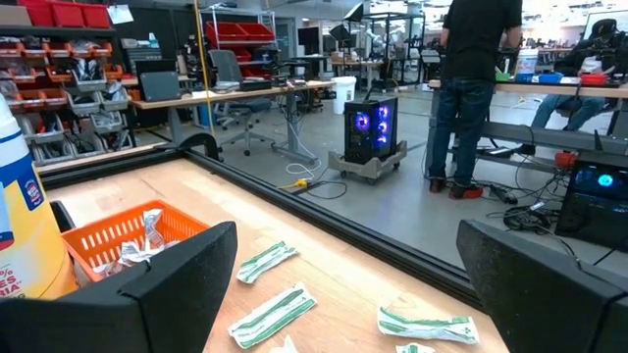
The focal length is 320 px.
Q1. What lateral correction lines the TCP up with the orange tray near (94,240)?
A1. Looks like 0.261 meters to the left.

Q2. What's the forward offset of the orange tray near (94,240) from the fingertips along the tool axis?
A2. 0.214 meters.

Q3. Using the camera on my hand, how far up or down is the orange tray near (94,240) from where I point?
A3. Target offset 0.138 meters down.

